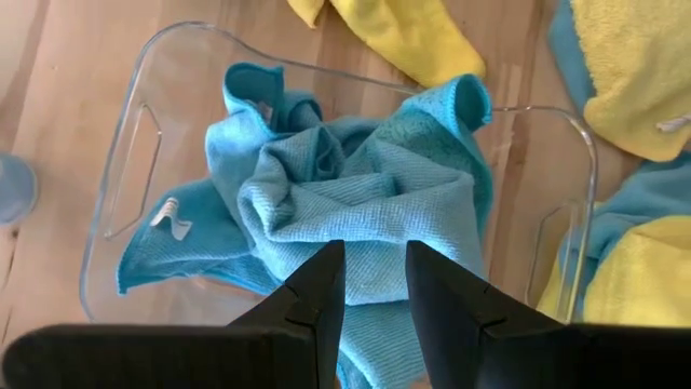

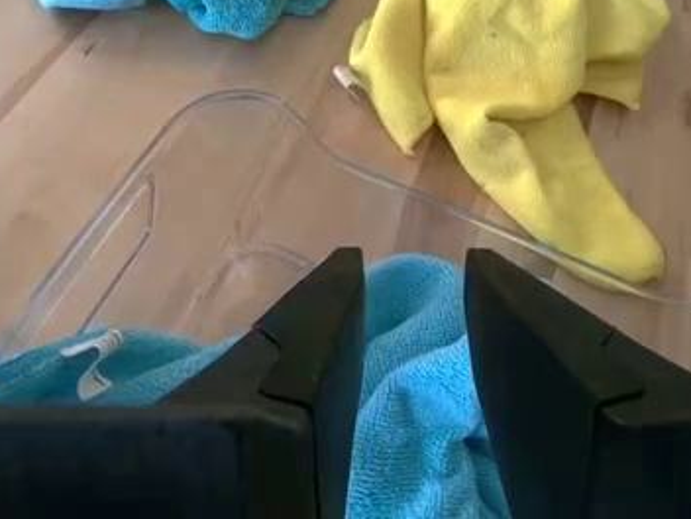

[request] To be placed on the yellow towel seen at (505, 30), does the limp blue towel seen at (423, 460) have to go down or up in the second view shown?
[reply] up
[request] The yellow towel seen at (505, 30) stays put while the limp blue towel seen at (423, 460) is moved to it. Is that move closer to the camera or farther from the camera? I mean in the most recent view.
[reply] farther
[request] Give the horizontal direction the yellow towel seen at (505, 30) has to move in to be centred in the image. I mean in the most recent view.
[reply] left
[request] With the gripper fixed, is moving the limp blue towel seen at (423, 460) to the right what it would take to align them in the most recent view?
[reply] No
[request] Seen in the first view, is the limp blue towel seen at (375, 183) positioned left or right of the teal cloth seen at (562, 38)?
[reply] left
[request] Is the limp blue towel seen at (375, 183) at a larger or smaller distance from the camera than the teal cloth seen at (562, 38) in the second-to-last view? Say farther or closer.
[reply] closer
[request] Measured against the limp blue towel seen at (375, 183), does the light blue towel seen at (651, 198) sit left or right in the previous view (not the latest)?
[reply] right
